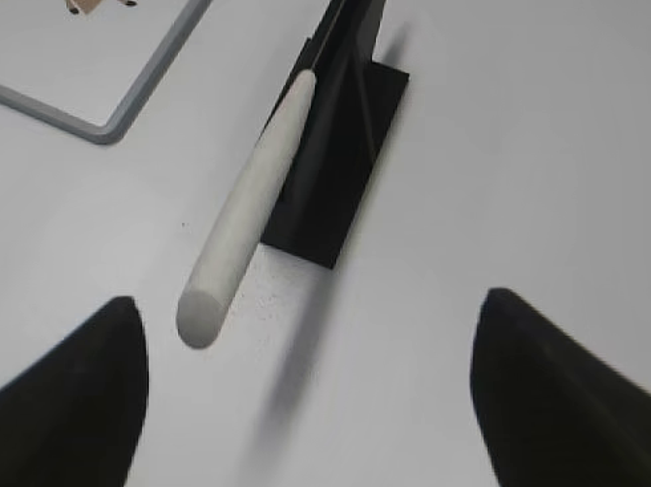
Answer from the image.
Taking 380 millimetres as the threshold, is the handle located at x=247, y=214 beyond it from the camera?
No.
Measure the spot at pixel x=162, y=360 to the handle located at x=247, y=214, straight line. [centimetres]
16.0
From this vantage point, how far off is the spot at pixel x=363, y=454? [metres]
0.370
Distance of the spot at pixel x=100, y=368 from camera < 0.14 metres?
Yes.
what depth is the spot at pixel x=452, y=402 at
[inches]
15.1
